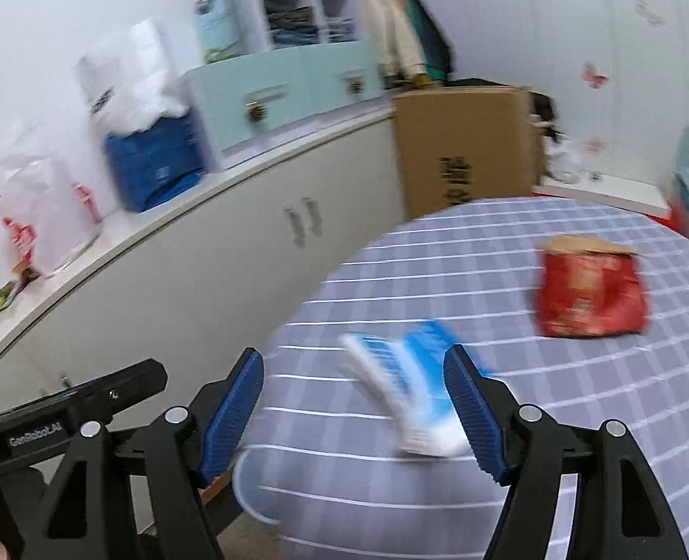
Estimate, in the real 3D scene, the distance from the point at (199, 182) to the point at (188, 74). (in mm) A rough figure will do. 289 mm
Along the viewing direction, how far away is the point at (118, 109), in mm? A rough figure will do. 536 mm
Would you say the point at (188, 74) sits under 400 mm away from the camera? No
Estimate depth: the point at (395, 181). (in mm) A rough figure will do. 1148 mm
